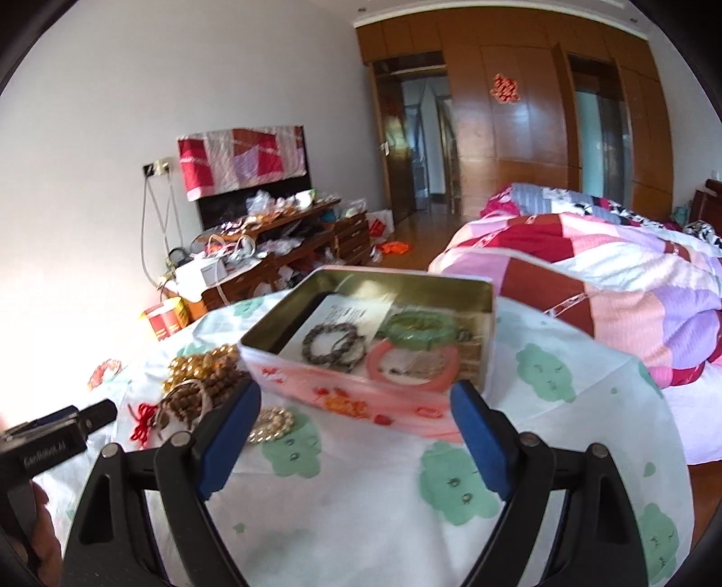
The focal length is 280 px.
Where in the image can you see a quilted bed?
(608,270)

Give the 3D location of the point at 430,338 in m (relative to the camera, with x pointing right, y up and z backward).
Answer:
(0.062, -0.024, -0.213)

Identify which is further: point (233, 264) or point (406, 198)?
point (406, 198)

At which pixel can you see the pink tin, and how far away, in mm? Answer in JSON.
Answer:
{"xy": [361, 398], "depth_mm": 174}

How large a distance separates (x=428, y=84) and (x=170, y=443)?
4.317m

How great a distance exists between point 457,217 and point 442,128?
133.9 cm

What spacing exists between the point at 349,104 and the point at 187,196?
1.890m

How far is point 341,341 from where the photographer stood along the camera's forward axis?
25.4 cm

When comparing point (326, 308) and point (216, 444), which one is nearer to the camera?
point (216, 444)

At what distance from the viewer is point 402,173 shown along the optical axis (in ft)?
10.413

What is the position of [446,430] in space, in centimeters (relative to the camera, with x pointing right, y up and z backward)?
(5.9, -7.7, -15.6)

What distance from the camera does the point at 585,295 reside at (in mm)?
340

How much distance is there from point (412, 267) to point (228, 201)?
4.319ft

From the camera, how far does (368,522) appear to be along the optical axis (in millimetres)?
121

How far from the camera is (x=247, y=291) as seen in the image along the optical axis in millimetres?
1214

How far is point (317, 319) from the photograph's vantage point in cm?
30.1

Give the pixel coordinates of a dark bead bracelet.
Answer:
(334,345)

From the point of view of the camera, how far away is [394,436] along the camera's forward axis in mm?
174

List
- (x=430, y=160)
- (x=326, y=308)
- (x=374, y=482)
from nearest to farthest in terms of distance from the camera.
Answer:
(x=374, y=482) → (x=326, y=308) → (x=430, y=160)

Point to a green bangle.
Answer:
(422,329)

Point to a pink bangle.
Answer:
(413,368)

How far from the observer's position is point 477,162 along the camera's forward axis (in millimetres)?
2338
